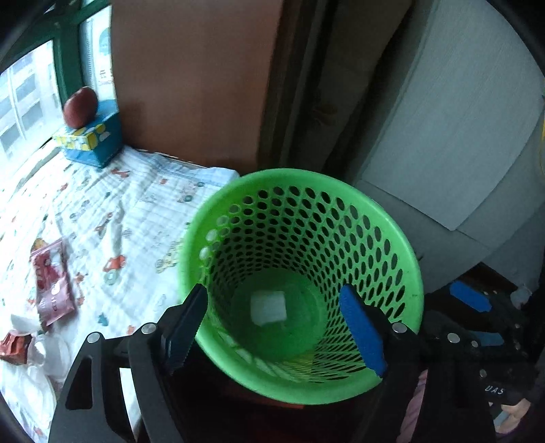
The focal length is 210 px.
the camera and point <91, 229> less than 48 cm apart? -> yes
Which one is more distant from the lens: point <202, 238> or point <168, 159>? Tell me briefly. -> For point <202, 238> versus point <168, 159>, the deeper object is point <168, 159>.
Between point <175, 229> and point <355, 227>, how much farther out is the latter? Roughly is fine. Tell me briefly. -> Depth-wise, point <355, 227> exceeds point <175, 229> by 5 cm.
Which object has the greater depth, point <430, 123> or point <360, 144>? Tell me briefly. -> Of point <430, 123> and point <360, 144>, the camera is farther from point <360, 144>.
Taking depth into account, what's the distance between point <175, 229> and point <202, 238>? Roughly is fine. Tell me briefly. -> The distance separating point <175, 229> and point <202, 238> is roughly 7 cm.
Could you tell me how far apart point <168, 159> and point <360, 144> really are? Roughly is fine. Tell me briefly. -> The Euclidean distance from point <168, 159> to point <360, 144> measures 46 cm.
